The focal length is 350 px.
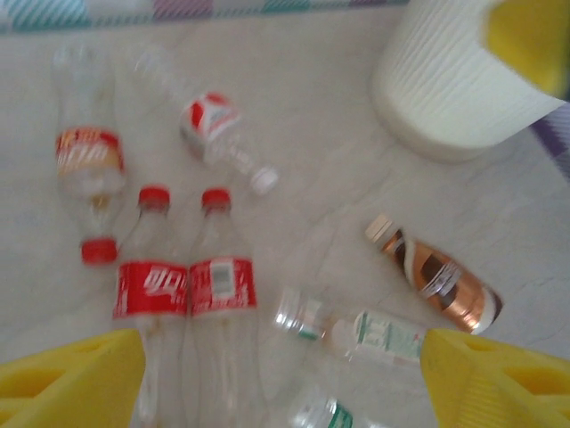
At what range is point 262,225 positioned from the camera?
16.06 inches

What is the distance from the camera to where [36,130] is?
0.39 m

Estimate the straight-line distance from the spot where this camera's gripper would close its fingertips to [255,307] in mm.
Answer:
238

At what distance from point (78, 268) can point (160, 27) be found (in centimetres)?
35.2

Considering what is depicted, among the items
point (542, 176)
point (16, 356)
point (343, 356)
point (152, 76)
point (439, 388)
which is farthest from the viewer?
point (542, 176)

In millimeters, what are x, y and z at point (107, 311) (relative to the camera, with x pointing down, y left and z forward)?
(93, 166, 333)

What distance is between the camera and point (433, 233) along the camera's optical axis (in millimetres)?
463

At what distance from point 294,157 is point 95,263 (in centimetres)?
26.1

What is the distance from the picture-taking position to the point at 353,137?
0.49 metres

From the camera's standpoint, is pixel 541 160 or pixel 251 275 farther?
pixel 541 160

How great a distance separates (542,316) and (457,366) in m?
0.50

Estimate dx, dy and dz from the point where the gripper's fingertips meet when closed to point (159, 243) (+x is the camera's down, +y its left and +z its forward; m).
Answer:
(-0.007, 0.117, 0.246)

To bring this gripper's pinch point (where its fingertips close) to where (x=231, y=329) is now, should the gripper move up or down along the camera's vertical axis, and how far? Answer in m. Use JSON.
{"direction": "down", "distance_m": 0.068}

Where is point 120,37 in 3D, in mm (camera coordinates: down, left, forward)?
(-238, 214, 465)

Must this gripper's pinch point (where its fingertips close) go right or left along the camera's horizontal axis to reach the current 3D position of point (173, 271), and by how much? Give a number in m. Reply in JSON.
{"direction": "left", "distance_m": 0.097}

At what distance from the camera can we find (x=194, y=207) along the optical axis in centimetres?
39.6

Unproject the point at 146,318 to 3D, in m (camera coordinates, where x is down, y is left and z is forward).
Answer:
(0.086, 0.110, 0.287)

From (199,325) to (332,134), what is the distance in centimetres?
31.0

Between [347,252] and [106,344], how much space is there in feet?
1.19

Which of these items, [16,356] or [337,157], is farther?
[337,157]

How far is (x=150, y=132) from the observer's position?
419 mm

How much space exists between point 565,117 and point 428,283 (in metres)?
0.48

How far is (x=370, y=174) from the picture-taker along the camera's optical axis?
18.71 inches

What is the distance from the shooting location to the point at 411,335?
0.34 metres

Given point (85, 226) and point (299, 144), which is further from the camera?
point (299, 144)

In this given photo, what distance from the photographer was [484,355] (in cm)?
7.3

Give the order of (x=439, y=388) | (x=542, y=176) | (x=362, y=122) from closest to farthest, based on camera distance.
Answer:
1. (x=439, y=388)
2. (x=362, y=122)
3. (x=542, y=176)
